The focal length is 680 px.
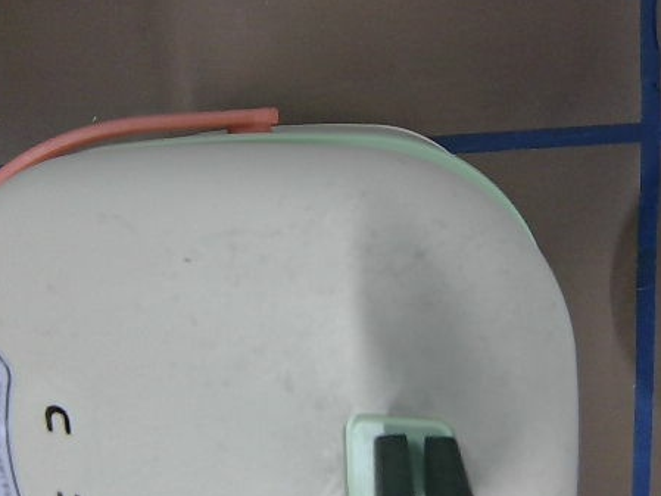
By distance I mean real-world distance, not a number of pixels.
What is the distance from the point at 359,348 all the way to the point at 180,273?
0.055 meters

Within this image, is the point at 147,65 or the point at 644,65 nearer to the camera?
the point at 644,65

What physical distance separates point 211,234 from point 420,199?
0.193 ft

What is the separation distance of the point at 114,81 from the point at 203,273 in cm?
21.0

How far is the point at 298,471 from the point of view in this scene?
0.195m

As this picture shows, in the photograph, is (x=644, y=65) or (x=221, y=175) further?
(x=644, y=65)

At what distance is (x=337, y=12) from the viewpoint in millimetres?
344

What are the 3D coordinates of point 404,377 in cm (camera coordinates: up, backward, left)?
(-3.5, -18.6, -2.0)

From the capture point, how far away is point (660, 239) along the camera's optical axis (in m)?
0.356

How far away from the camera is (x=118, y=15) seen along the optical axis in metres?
0.356

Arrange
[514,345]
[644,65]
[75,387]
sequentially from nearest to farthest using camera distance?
[514,345]
[75,387]
[644,65]

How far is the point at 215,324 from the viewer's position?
0.638 ft

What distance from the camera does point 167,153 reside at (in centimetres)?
20.2

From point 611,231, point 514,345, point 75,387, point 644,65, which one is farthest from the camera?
point 611,231

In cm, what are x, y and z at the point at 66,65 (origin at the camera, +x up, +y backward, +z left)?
(9.6, -36.4, 13.9)

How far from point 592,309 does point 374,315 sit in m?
0.227

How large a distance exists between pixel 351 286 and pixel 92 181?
0.083 m

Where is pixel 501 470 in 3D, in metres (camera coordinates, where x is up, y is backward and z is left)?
(-0.061, -0.186, -0.047)

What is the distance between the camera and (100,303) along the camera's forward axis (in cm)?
20.1

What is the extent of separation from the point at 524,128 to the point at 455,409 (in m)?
0.206

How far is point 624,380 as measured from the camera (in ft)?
1.234

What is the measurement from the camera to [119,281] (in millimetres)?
199

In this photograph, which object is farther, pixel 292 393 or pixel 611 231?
pixel 611 231
